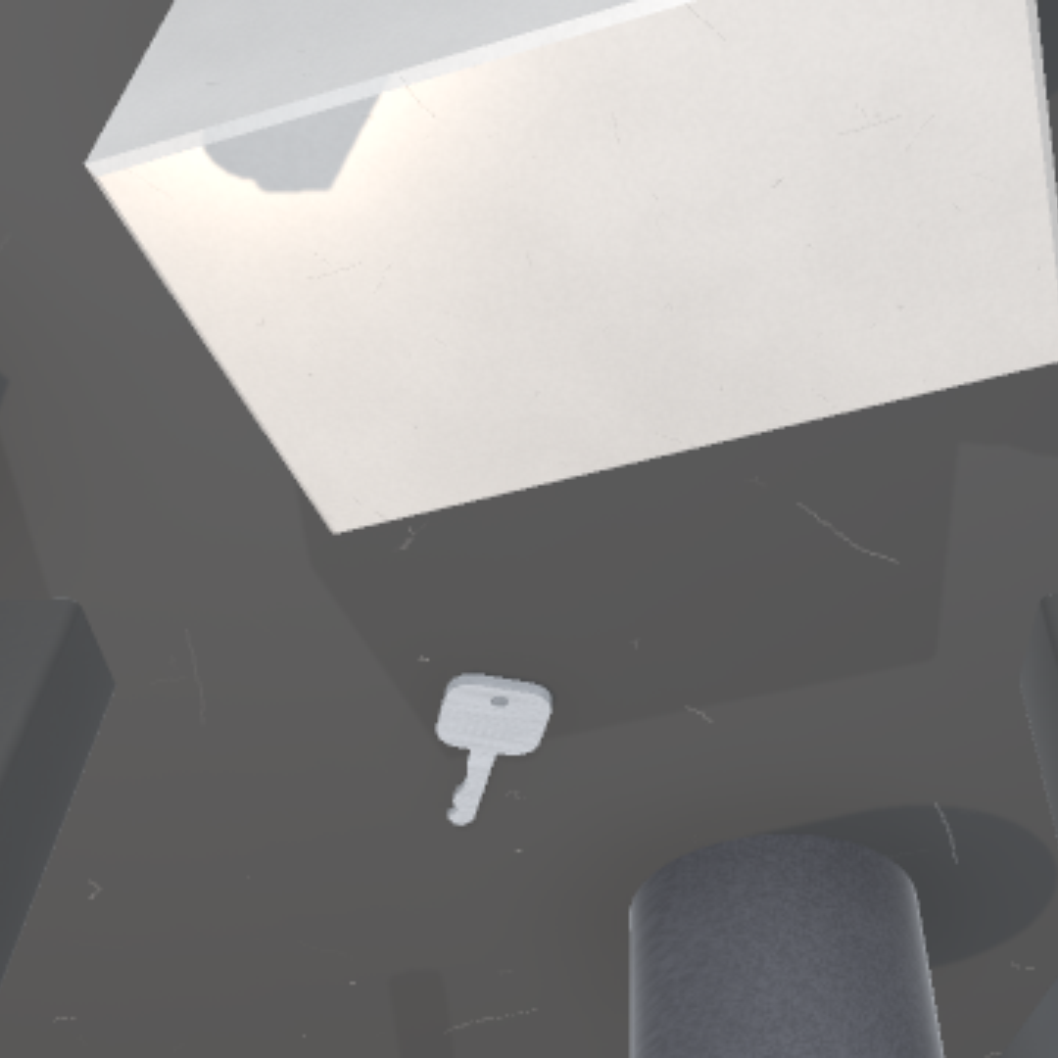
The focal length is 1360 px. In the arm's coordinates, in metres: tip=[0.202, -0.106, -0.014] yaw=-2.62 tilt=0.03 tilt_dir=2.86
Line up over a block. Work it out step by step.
Block: pixel (586, 224)
Spot straight below the gripper: (580, 297)
Offset right in the picture: about 0.001 m
Offset up in the picture: about 0.010 m
Picture right, in the arm's axes = (cos(yaw), sin(yaw)) = (cos(-2.62), sin(-2.62)) = (-0.867, -0.498)
Picture up, in the arm's axes = (-sin(yaw), cos(yaw)) = (0.498, -0.867)
Move = offset right * picture right + offset up * picture up = 0.001 * (-0.867, -0.498) + 0.010 * (0.498, -0.867) = (0.004, -0.009) m
Target = tip + move = (0.202, -0.106) + (0.004, -0.009) = (0.206, -0.115) m
Distance to move = sqrt(0.004^2 + (-0.009)^2) = 0.010 m
Already lined up (within 0.02 m)? 0.010 < 0.02, so yes
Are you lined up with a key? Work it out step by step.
Key: pixel (489, 730)
Spot straight below the gripper: (580, 297)
Offset right in the picture: about -0.030 m
Offset up in the picture: about -0.158 m
Picture right, in the arm's axes = (cos(yaw), sin(yaw)) = (cos(-2.62), sin(-2.62)) = (-0.867, -0.498)
Picture up, in the arm's axes = (-sin(yaw), cos(yaw)) = (0.498, -0.867)
Move = offset right * picture right + offset up * picture up = -0.030 * (-0.867, -0.498) + (-0.158) * (0.498, -0.867) = (-0.053, 0.152) m
Target = tip + move = (0.202, -0.106) + (-0.053, 0.152) = (0.149, 0.046) m
Distance to move = sqrt((-0.053)^2 + 0.152^2) = 0.161 m
Lined up (within 0.02 m)? 0.161 >= 0.02, so no
